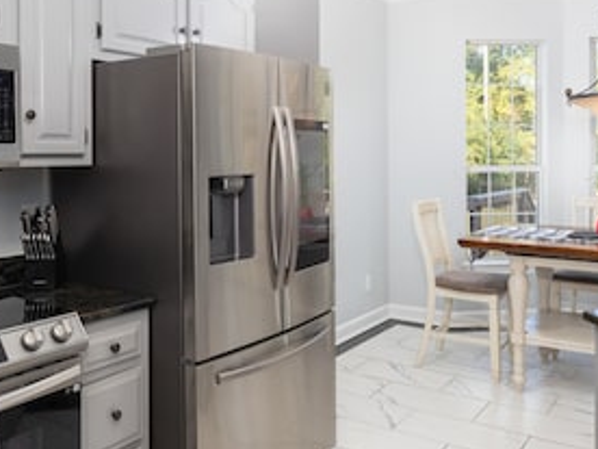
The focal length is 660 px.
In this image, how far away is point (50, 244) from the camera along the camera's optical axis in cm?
273

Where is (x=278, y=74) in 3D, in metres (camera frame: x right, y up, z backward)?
(-0.08, 0.61, -2.63)

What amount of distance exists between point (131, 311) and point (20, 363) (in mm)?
515

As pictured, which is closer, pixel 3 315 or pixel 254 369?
pixel 3 315

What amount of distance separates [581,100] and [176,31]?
2.34 metres

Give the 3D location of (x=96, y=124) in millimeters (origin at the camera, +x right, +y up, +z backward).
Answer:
(-805, 405, -2622)

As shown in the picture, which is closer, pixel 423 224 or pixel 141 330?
pixel 141 330

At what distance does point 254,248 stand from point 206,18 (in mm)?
1223

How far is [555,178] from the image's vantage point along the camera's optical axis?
17.3 feet

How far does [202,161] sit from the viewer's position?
2370mm

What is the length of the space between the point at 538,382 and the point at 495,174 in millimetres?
1783

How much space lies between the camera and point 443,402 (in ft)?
12.8

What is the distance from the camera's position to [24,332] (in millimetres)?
2035

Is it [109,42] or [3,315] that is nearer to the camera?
[3,315]

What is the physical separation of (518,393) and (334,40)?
8.63 ft

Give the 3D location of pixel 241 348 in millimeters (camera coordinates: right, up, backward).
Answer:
(-217, -459, -2594)

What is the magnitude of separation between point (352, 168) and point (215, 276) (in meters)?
2.61

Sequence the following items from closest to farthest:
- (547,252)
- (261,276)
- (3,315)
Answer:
1. (3,315)
2. (261,276)
3. (547,252)

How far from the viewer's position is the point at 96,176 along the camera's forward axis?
266cm

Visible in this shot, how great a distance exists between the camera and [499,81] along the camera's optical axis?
5.28 m

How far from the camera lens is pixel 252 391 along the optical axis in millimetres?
2651

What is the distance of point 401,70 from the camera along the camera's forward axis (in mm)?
5354

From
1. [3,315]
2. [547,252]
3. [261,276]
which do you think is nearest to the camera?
[3,315]
